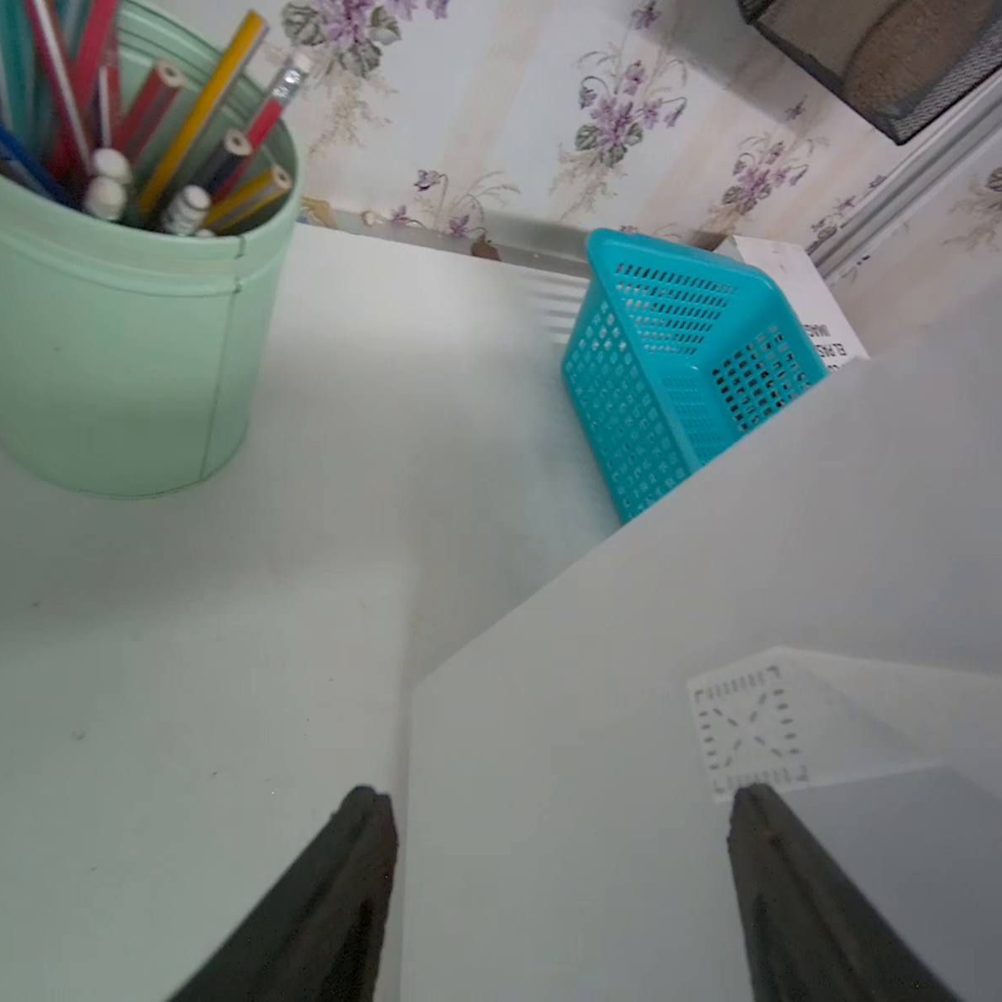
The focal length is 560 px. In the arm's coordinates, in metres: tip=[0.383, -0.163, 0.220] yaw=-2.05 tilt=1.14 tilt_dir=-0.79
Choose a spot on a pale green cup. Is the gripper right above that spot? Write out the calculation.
Pale green cup: at (113, 321)
Spot straight below the gripper: (292, 856)
Gap right in the image ≈ -0.113 m
Gap up in the image ≈ 0.132 m
Image right, in the arm's axes = (cos(yaw), sin(yaw)) = (cos(-2.05), sin(-2.05)) = (-0.461, -0.887)
Image up, in the arm's axes = (-sin(yaw), cos(yaw)) = (0.887, -0.461)
Move = gap right · image right + gap up · image up = -0.113 · (-0.461, -0.887) + 0.132 · (0.887, -0.461) = (0.169, 0.039) m
Target = tip + move = (0.383, -0.163) + (0.169, 0.039) = (0.552, -0.124) m
Distance to move = √(0.169² + 0.039²) = 0.173 m
Lined up (within 0.02 m)? 0.173 ≥ 0.02, so no
